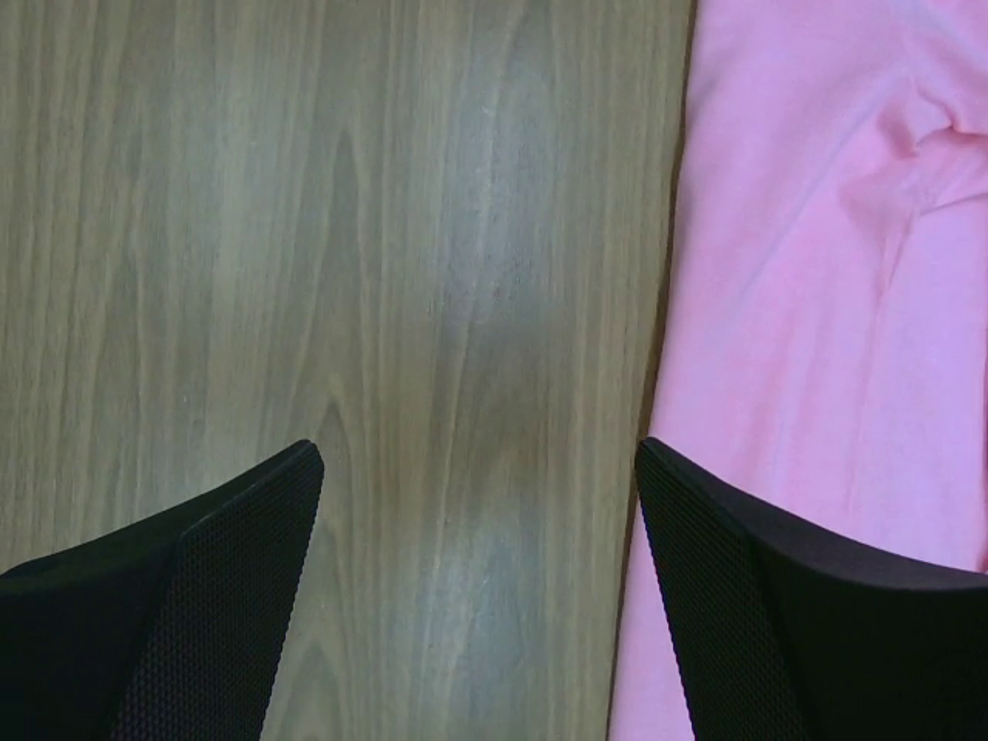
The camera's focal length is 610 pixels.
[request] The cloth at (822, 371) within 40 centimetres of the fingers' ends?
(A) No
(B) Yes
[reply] (B) Yes
